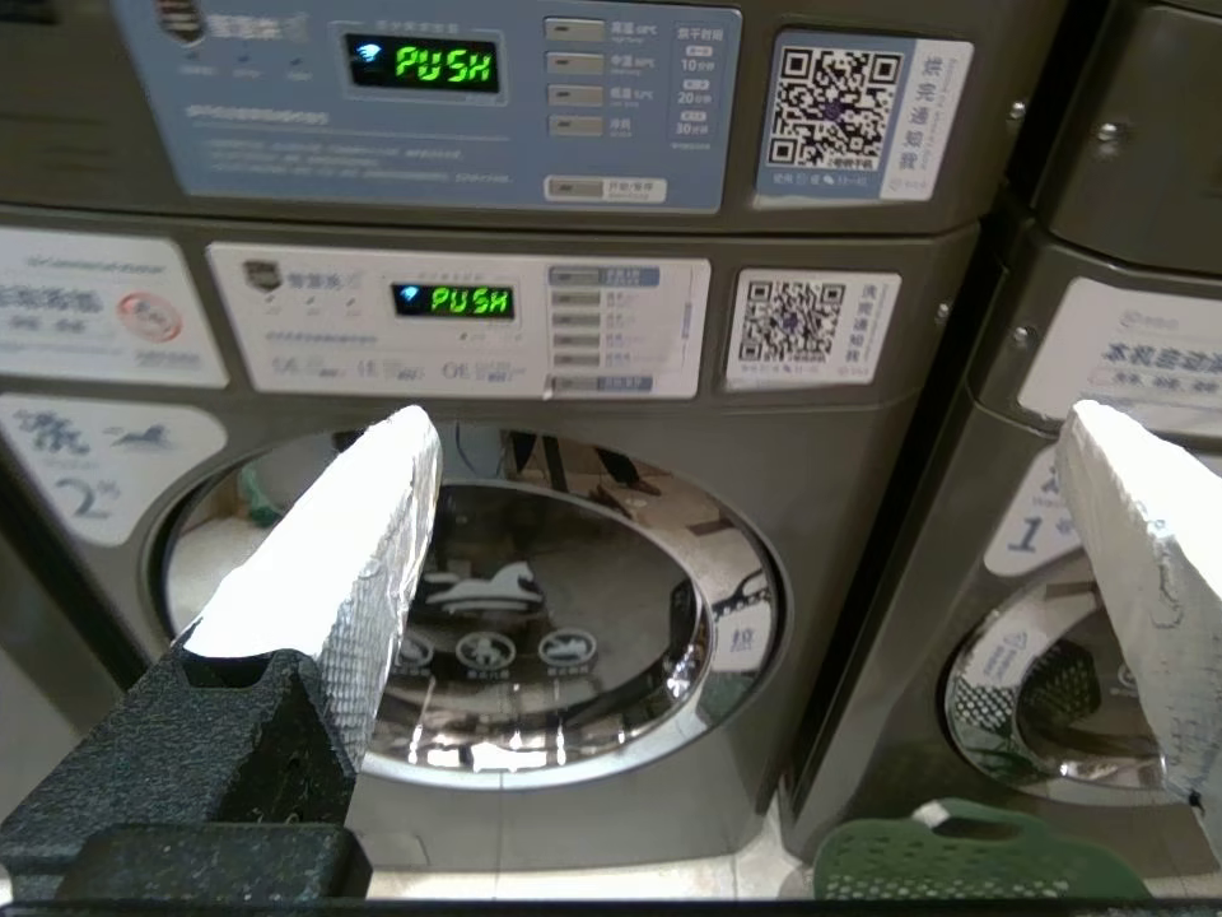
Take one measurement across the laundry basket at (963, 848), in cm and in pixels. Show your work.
Real size: about 33.4 cm
Edges: (819, 848), (1105, 848)
Size in pixels = 1105 - 819 = 286 px
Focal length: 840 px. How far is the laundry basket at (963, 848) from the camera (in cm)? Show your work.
Depth = focal length * real size / size in pixels = 840 * 33.4 / 286 = 98.1 cm
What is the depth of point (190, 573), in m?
0.680
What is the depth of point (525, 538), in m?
0.682
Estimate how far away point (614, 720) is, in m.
0.895
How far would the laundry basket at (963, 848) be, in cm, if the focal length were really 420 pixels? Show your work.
Depth = focal length * real size / size in pixels = 420 * 33.4 / 286 = 49.0 cm
